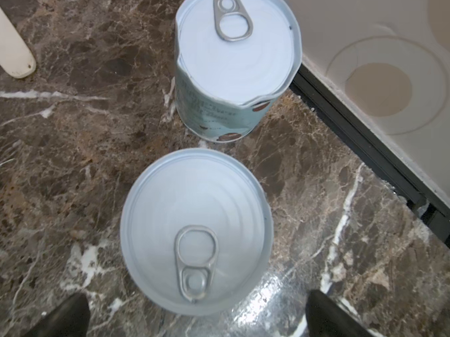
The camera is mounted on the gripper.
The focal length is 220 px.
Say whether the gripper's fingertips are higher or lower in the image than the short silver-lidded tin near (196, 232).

lower

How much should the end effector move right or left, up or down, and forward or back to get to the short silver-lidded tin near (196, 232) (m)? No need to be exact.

0.00 meters right, 0.01 meters up, 0.03 meters forward

